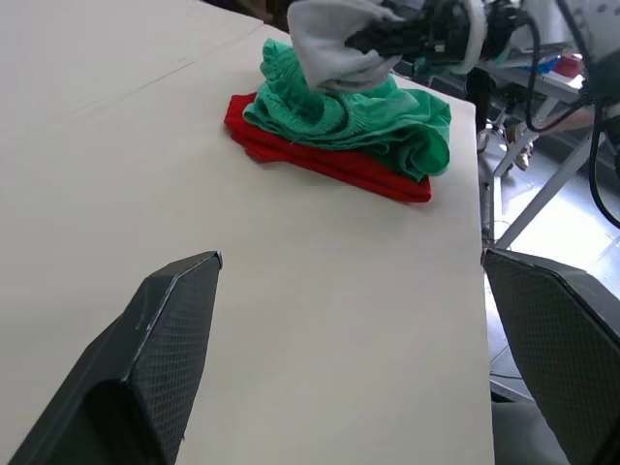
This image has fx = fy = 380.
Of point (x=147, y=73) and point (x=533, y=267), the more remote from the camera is point (x=147, y=73).
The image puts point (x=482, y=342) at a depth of 26cm.
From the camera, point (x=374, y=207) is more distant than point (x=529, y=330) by 26cm.
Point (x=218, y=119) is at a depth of 37cm.
